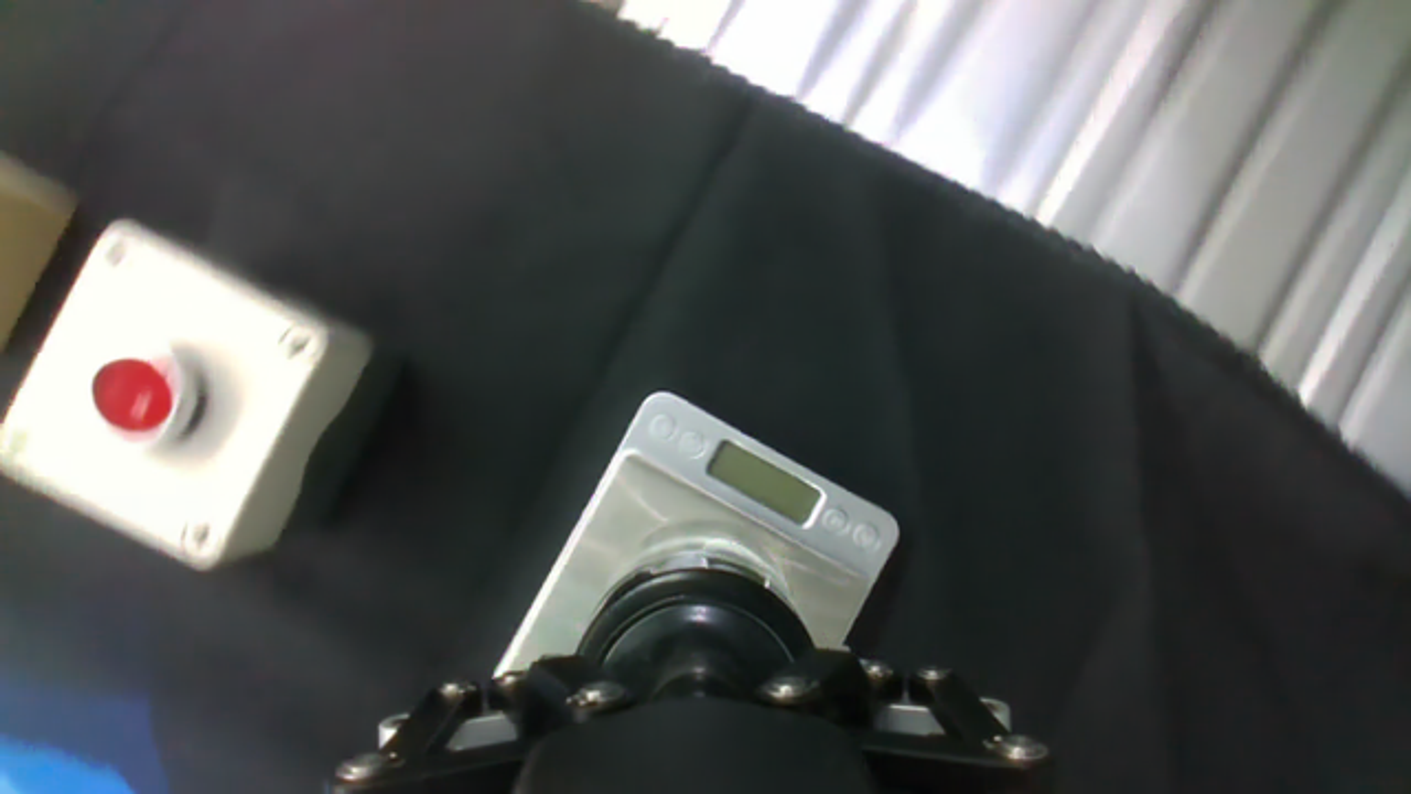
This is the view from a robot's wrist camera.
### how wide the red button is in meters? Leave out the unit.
0.022

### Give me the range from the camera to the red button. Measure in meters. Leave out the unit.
0.279

